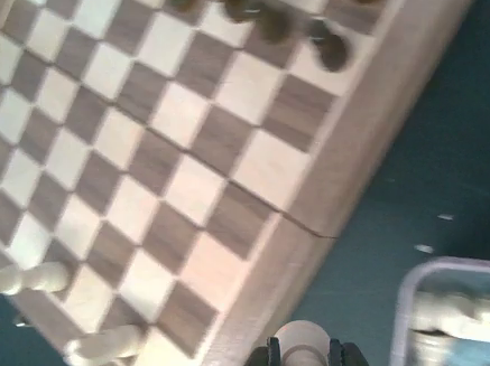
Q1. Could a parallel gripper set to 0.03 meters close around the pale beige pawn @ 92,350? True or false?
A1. true

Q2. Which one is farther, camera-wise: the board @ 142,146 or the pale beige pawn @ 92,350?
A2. the board

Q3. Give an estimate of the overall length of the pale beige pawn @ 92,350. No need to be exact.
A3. 0.04 meters

